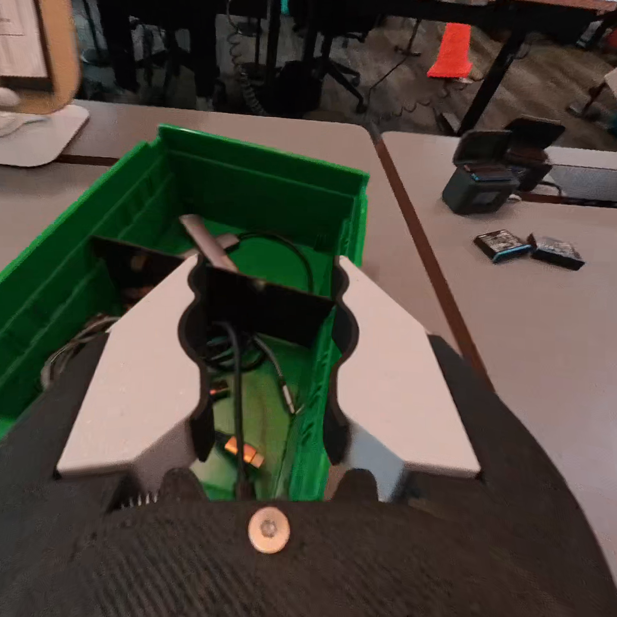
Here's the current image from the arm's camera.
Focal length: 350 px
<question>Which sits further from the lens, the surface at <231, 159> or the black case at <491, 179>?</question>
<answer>The black case at <491, 179>.</answer>
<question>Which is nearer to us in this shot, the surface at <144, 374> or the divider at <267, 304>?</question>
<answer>The surface at <144, 374>.</answer>
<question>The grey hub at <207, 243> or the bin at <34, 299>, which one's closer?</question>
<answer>The bin.</answer>
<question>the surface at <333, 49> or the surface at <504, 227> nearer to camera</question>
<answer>The surface at <504, 227>.</answer>
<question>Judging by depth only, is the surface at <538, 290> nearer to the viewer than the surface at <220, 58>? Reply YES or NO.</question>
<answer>YES.</answer>
